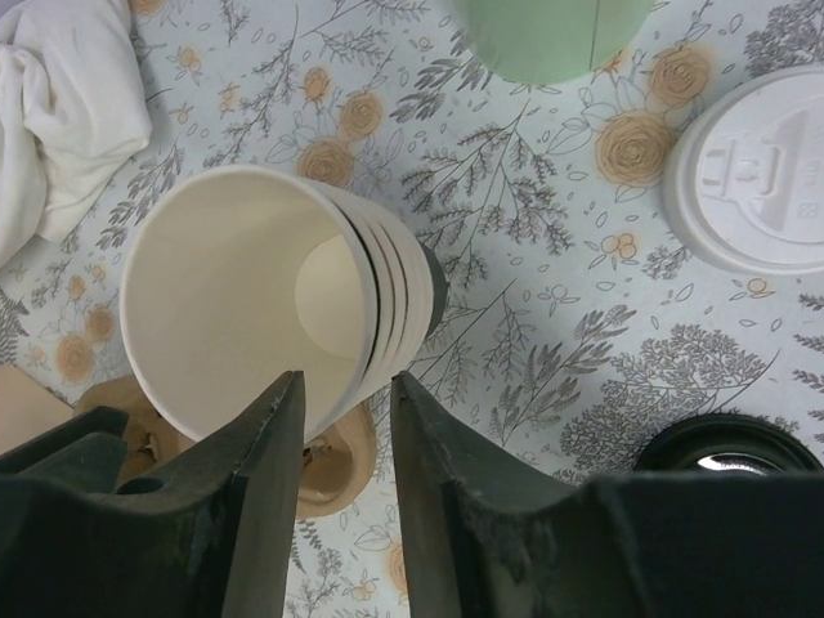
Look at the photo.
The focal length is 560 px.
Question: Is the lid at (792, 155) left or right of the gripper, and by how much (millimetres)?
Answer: 185 millimetres to the right.

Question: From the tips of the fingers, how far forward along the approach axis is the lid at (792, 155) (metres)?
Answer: 0.116 metres.

